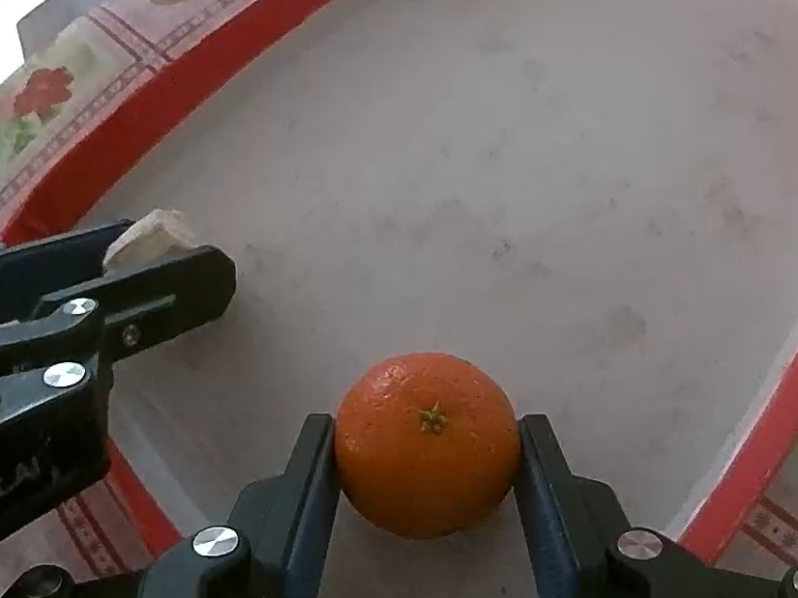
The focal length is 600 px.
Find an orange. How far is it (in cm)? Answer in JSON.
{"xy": [429, 458], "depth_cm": 9.8}
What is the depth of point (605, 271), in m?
0.15
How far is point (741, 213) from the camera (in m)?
0.15
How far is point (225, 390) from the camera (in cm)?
15.0
